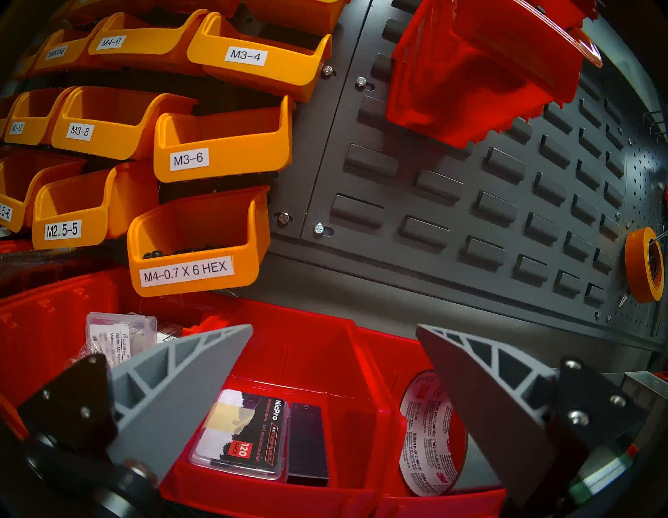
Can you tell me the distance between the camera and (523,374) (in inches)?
2.52

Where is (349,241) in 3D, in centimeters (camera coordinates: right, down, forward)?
(1.6, -1.8, 24.8)

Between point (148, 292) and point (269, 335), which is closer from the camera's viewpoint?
point (148, 292)

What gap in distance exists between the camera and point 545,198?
0.887 feet

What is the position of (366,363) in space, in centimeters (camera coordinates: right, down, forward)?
(2.1, 6.5, 15.5)

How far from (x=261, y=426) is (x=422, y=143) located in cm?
28.0

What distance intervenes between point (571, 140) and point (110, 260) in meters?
0.561

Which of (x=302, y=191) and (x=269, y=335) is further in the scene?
(x=302, y=191)

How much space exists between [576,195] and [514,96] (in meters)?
0.253

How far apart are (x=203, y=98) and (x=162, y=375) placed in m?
0.244

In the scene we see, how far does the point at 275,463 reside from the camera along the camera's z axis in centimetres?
13.0

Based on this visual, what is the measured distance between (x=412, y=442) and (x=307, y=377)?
10.2 centimetres

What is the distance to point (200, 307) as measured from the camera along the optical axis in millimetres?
196

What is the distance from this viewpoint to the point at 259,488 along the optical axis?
93mm

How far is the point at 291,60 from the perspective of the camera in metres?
0.150

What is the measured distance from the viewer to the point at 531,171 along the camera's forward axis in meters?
0.264

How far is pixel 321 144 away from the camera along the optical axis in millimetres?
235

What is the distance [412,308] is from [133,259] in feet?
1.079

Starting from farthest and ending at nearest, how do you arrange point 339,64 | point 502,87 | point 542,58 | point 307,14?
point 339,64
point 307,14
point 502,87
point 542,58

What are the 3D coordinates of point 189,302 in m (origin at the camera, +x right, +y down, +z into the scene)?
(-0.116, 0.034, 0.196)

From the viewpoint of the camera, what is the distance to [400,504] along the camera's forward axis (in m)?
0.103

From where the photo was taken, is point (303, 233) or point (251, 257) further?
point (303, 233)

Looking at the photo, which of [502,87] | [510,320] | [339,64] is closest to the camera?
[502,87]
